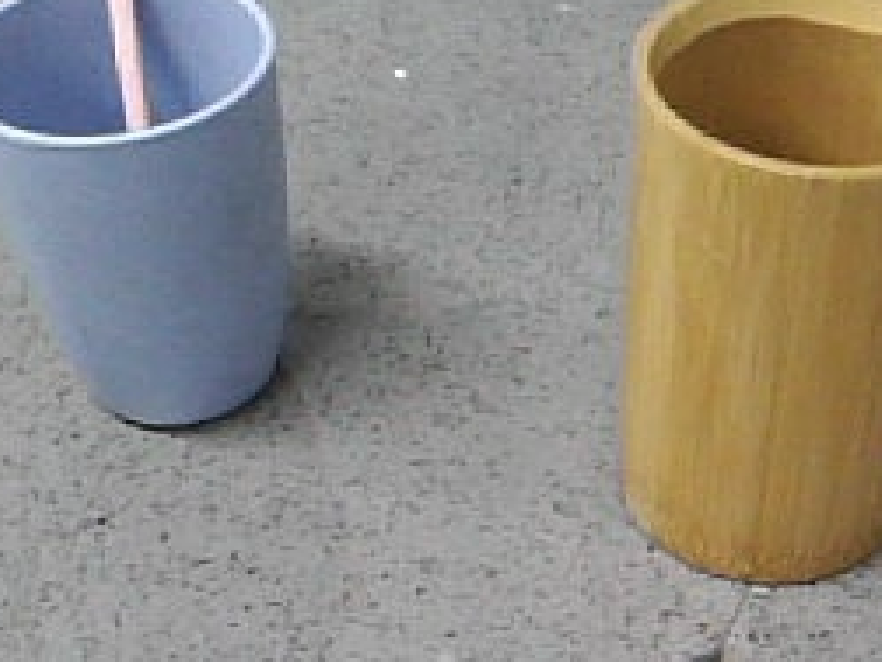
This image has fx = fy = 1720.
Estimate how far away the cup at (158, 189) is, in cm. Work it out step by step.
Physical span ≈ 7.1 cm
Edges: (12, 243), (281, 144)
Span in the image = √((281 - 12)² + (243 - 144)²) = 287 px
Distance from the camera = focal length × physical span / span in the image = 1720 × 7.1 / 287 = 42.6 cm
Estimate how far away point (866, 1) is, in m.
0.409
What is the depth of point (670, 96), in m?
0.404
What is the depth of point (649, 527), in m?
0.450
